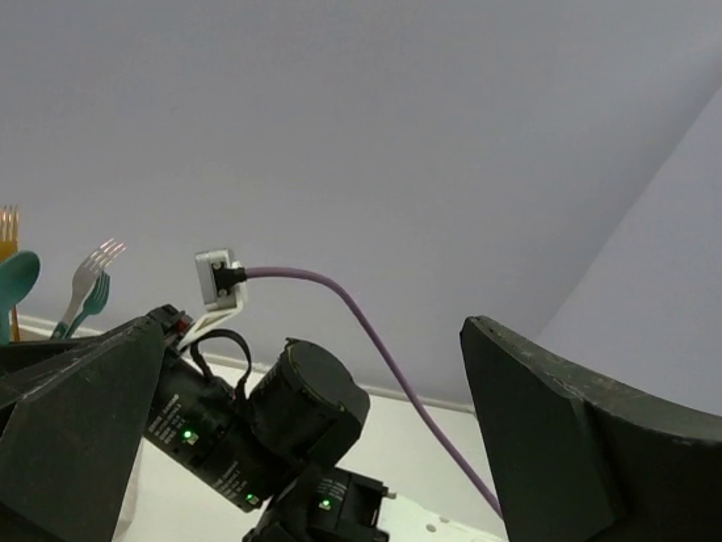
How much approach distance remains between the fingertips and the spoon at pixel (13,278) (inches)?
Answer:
5.2 inches in the pointing direction.
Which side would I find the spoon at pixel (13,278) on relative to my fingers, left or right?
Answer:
It's left for the spoon at pixel (13,278).
